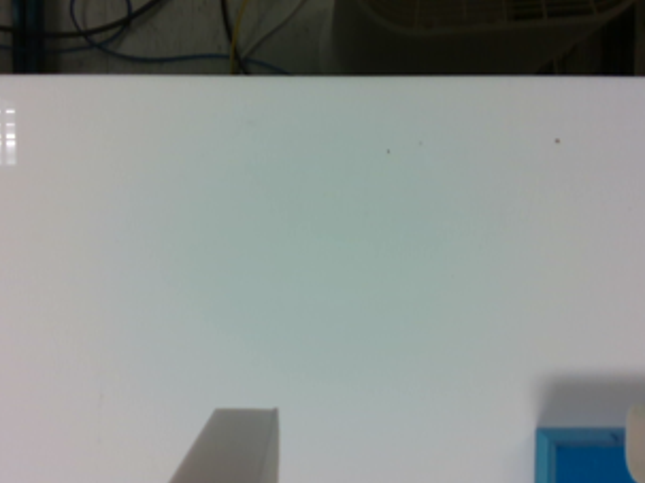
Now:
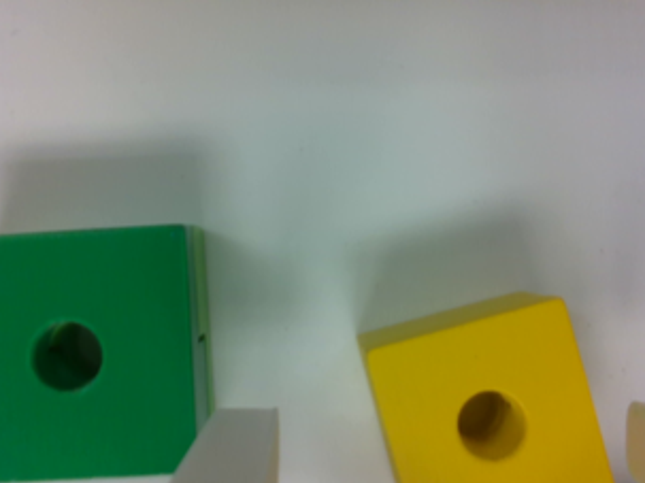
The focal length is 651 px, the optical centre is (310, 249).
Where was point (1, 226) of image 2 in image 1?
out of view
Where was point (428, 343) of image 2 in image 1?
out of view
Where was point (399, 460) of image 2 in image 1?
out of view
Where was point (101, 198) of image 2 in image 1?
out of view
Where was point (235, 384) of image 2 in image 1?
out of view
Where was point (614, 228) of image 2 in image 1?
out of view
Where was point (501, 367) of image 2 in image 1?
out of view
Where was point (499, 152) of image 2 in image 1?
out of view
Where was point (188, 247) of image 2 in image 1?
out of view
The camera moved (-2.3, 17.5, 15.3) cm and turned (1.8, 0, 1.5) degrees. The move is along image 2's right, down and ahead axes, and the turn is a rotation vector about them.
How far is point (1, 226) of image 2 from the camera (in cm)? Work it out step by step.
Same point in image 1: out of view, so can't triangulate
Depth ≈ 18.7 cm
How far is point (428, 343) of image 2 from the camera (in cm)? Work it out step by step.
Same point in image 1: out of view, so can't triangulate
Depth ≈ 16.0 cm
